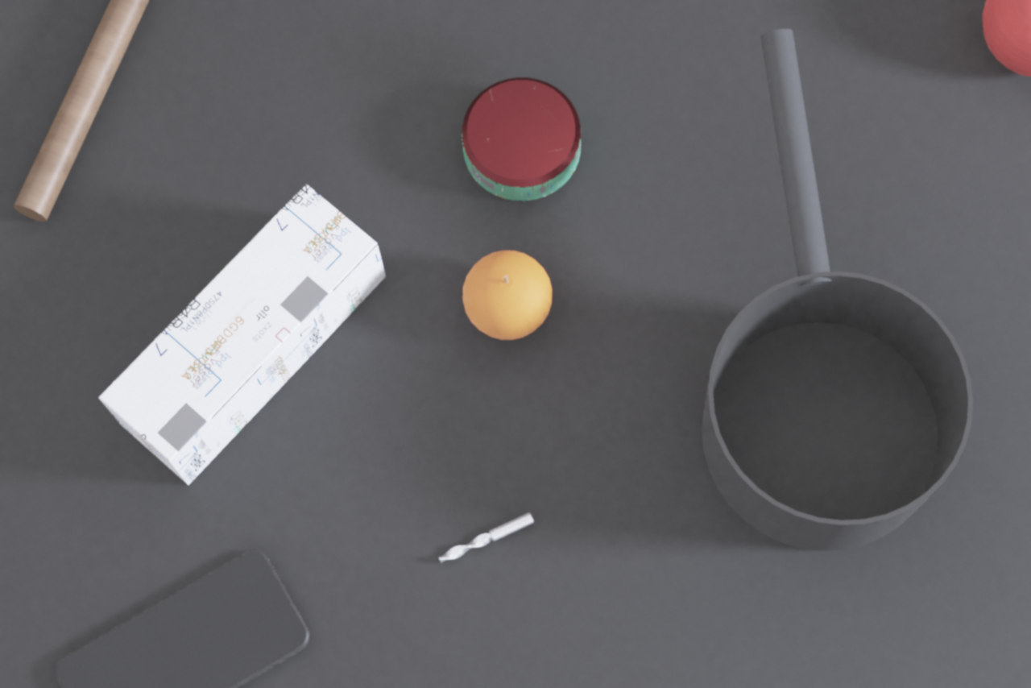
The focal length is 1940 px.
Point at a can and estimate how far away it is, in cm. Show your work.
Position in the image: (521, 138)
Edge pixels: (521, 77), (521, 201)
Span in the image = 201 - 77 = 124 px
True span: about 8.9 cm
Distance = focal length * true span / span in the image = 1940 * 8.9 / 124 = 139.2 cm
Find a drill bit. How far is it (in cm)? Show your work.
Position in the image: (490, 536)
Edge pixels: (440, 559), (531, 517)
Span in the image = sqrt((531 - 440)^2 + (559 - 517)^2) = 100 px
True span: about 6.8 cm
Distance = focal length * true span / span in the image = 1940 * 6.8 / 100 = 131.9 cm
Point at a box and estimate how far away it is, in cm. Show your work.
Position in the image: (246, 333)
Edge pixels: (141, 442), (351, 221)
Span in the image = sqrt((351 - 141)^2 + (442 - 221)^2) = 305 px
True span: about 20.5 cm
Distance = focal length * true span / span in the image = 1940 * 20.5 / 305 = 130.4 cm
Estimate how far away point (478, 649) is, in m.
1.299
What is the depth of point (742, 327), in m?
1.294
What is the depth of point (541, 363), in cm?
135.8
